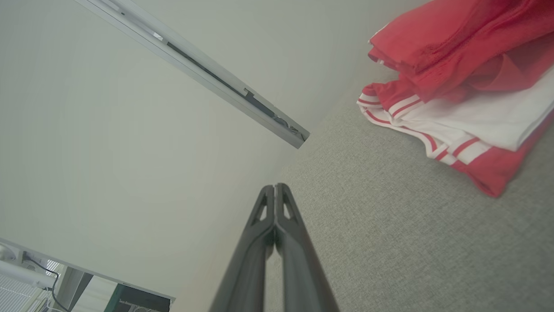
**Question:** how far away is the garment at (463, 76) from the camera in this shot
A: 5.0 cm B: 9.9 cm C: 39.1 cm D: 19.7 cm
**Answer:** D

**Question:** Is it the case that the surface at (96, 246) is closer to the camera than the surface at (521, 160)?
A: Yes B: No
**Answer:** B

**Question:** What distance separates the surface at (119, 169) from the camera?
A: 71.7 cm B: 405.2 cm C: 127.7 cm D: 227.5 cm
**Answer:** A

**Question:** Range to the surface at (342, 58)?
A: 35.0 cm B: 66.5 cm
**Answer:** B

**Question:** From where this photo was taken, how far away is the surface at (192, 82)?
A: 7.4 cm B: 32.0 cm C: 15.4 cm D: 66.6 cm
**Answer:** D

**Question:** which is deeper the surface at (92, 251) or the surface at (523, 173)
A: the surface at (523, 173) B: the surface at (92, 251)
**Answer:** B

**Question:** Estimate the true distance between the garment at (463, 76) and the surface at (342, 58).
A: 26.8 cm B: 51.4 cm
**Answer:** B

